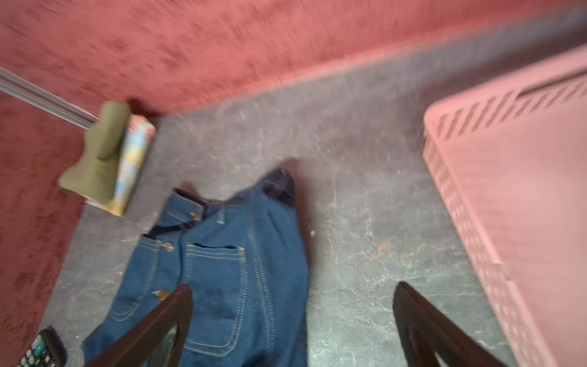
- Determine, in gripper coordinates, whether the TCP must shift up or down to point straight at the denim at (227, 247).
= down
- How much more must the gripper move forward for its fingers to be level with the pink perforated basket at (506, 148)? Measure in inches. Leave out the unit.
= 7.0
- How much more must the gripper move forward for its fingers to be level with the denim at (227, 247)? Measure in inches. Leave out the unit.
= 7.0
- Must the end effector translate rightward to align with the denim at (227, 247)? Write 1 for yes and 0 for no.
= 0
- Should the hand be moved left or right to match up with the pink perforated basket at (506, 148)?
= right
